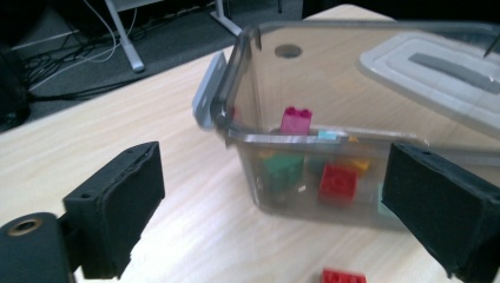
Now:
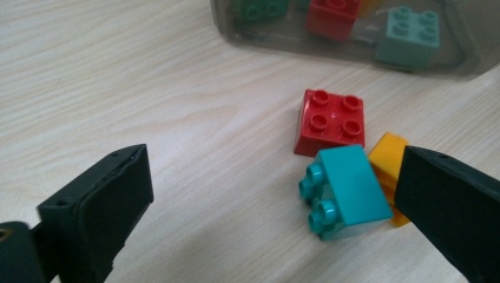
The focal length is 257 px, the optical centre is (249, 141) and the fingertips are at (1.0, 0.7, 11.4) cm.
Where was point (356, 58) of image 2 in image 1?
[358, 221]
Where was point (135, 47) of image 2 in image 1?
[194, 218]
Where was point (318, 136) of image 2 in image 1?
out of view
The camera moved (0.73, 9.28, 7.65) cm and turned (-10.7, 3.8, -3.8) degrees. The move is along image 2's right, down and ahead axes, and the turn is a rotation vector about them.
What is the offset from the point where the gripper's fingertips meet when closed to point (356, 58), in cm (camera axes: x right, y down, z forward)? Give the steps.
Same point in image 1: (358, 221)
Lens distortion: small
With the camera's turn undone = (358, 221) rotated by (10.7, -3.8, 3.8) degrees = (331, 175)
Disparity in y = 175 - 58 = 117 px
Pixels from centre = 175 - 141 = 34 px
Depth = (focal length × move down - pixels from centre × move ahead) / disparity = (257 × 9.28 - 34 × 7.65) / 117 = (2384.96 - 260.1) / 117 = 2124.86 / 117 = 18.2 cm
Right of the camera = (x - centre x) × depth / focal length = (356 - 249) × 18.2 / 257 = 7.6 cm
Down from the camera = (y - centre y) × depth / focal length = (58 - 141) × 18.2 / 257 = -5.9 cm
Offset = (right, down, depth) - fingertips = (7.6, -5.9, 18.2) - (1.0, 0.7, 11.4) = (6.6, -6.6, 6.8) cm
Would closing now pinch that exact spot? no
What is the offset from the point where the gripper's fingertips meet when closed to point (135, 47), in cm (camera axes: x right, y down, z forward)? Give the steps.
Same point in image 1: (194, 218)
Lens distortion: small
With the camera's turn undone = (194, 218) rotated by (10.7, -3.8, 3.8) degrees = (175, 165)
Disparity in y = 165 - 47 = 118 px
Pixels from centre = 165 - 141 = 24 px
Depth = (focal length × move down - pixels from centre × move ahead) / disparity = (257 × 9.28 - 24 × 7.65) / 118 = (2384.96 - 183.6) / 118 = 2201.36 / 118 = 18.7 cm
Right of the camera ≈ -8.4 cm
Down from the camera ≈ -6.9 cm
Offset = (right, down, depth) - fingertips = (-8.4, -6.9, 18.7) - (1.0, 0.7, 11.4) = (-9.4, -7.6, 7.3) cm
Would closing now pinch that exact spot? no
